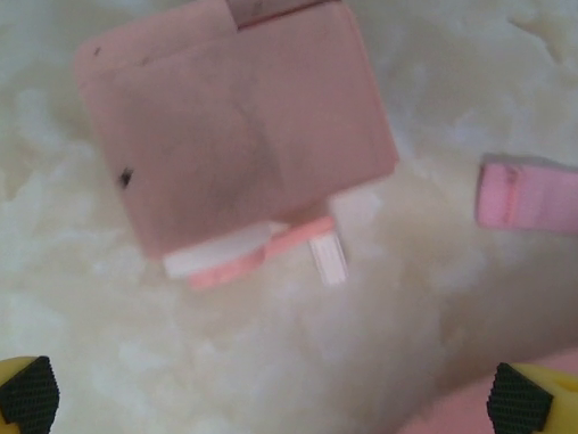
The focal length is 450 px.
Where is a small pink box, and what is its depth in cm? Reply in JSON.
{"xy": [236, 108], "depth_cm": 11.8}
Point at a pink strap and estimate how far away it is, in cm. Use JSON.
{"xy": [519, 196], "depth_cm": 18.4}
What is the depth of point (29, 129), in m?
0.163
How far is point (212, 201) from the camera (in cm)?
11.9
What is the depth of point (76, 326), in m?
0.166
